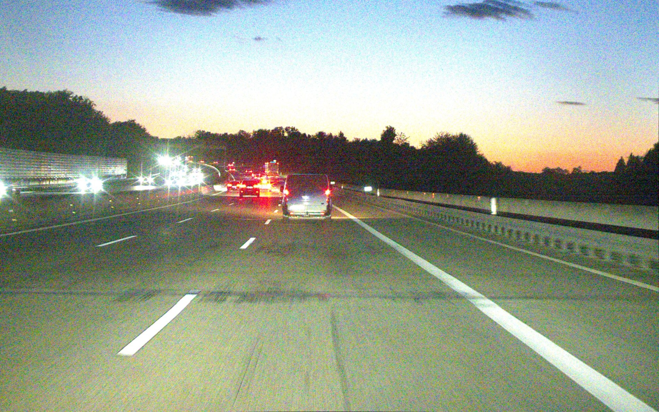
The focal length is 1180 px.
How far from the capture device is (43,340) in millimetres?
11516

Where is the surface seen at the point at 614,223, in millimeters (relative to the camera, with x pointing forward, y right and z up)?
(27369, 6684, -506)

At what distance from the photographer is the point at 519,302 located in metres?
16.0

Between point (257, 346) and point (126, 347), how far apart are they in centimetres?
126

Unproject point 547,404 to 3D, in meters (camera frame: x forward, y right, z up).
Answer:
(8.60, 1.61, -1.47)

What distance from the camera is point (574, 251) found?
1085 inches

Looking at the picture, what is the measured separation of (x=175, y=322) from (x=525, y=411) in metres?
5.88

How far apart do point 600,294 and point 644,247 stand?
11.9ft

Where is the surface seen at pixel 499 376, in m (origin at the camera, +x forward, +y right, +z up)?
(9.76, 1.43, -1.44)

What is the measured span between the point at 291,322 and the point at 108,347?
9.45ft

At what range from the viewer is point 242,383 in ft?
30.6

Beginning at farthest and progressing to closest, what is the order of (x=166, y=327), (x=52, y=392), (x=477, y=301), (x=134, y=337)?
1. (x=477, y=301)
2. (x=166, y=327)
3. (x=134, y=337)
4. (x=52, y=392)

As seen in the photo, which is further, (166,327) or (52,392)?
(166,327)

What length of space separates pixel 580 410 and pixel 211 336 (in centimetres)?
478

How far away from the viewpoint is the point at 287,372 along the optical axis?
983cm

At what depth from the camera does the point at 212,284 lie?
58.8 ft

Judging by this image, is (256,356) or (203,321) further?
(203,321)

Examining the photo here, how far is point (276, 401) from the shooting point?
8.52 meters

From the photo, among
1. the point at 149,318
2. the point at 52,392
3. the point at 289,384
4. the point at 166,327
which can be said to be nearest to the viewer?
the point at 52,392

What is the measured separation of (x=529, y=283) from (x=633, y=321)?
5188 mm

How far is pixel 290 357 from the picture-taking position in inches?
420

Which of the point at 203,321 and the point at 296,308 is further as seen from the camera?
the point at 296,308

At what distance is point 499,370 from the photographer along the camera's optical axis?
10046 millimetres
